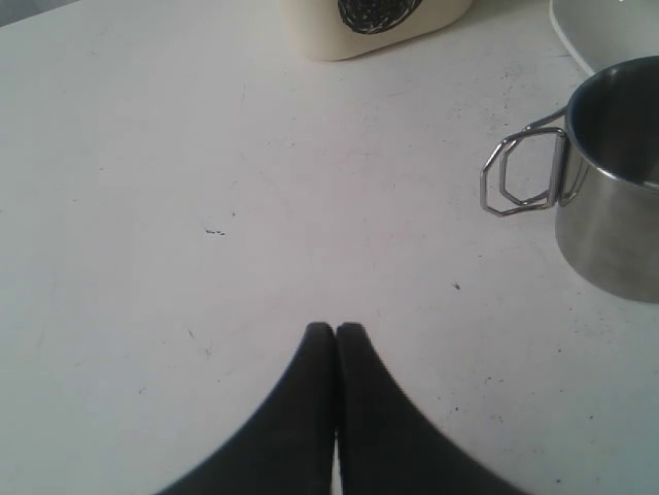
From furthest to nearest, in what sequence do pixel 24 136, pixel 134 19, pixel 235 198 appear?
pixel 134 19 > pixel 24 136 > pixel 235 198

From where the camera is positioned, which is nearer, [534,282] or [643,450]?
[643,450]

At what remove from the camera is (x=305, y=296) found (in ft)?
0.892

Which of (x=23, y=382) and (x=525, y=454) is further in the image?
(x=23, y=382)

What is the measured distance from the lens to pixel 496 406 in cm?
21.6

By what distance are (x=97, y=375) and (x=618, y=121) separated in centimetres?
28.5

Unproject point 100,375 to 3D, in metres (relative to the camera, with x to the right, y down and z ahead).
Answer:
(-0.119, 0.079, 0.267)

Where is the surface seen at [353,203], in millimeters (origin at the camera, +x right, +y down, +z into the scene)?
(16, -13, 308)

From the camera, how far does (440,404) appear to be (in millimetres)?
221

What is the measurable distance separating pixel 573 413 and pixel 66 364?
250 mm

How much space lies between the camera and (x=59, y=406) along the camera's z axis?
0.855 feet

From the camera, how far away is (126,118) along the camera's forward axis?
42.7cm

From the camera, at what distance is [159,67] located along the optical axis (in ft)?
1.550

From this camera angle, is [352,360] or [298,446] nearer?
[298,446]

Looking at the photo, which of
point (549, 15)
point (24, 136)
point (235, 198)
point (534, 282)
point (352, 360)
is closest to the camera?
point (352, 360)

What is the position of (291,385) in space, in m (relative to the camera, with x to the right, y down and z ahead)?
(-0.006, 0.028, 0.087)

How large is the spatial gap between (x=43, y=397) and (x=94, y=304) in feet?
0.182

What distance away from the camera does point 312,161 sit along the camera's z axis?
342 mm

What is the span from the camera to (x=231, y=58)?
45.5 centimetres

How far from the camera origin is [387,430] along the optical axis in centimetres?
7.4

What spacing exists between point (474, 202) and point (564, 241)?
5.4cm

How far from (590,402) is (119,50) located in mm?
502

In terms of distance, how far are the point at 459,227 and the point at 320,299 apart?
0.284ft
